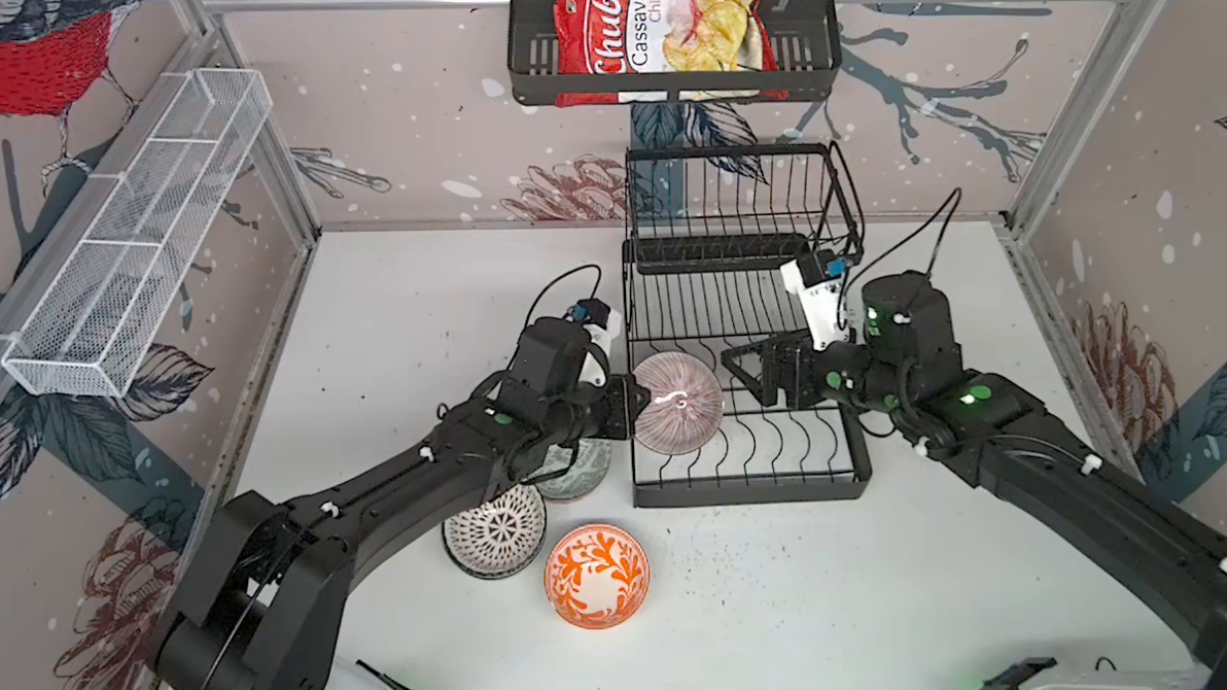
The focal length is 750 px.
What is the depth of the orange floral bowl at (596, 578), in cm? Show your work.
Edges: (557, 539), (636, 618)
Real size ≈ 12.2 cm
Size in pixels = sqrt((636 - 557)^2 + (618 - 539)^2) = 112 px
Distance from the camera = focal length * real size / size in pixels = 750 * 12.2 / 112 = 81.7 cm
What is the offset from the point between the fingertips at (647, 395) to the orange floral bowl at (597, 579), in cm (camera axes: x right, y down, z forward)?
-5.8, 20.9, -0.9
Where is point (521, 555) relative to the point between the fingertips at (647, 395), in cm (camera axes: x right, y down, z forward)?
-14.2, 17.2, -3.9
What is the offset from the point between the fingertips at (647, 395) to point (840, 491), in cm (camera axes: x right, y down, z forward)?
23.5, 12.2, 4.1
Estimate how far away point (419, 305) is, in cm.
114.7
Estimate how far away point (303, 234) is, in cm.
125.1
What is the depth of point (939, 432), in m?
0.583
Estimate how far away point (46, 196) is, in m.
0.741
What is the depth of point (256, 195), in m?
1.156
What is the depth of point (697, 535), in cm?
89.9
